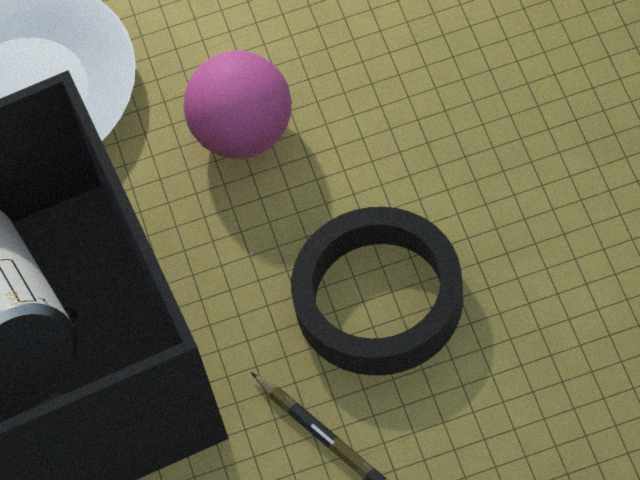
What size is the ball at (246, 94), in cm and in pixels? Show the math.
Physical span ≈ 6.6 cm
Endpoints: (199, 142), (275, 66)
Span in the image = sqrt((275 - 199)^2 + (142 - 66)^2) = 107 px
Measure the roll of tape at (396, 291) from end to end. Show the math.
Physical span ≈ 10.1 cm
Endpoints: (291, 291), (462, 291)
Span in the image = 462 - 291 = 171 px
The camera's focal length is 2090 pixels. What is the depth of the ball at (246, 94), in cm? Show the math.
Depth = focal length * physical span / span in the image = 2090 * 6.6 / 107 = 128.9 cm
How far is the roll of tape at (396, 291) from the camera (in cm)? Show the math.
Depth = focal length * physical span / span in the image = 2090 * 10.1 / 171 = 123.4 cm
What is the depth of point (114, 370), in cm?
124.4
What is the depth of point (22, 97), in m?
1.204
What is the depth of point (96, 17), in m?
1.355
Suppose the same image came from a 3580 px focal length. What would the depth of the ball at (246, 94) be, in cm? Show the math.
Depth = focal length * physical span / span in the image = 3580 * 6.6 / 107 = 220.8 cm
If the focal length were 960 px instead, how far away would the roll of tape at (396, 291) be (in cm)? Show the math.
Depth = focal length * physical span / span in the image = 960 * 10.1 / 171 = 56.7 cm
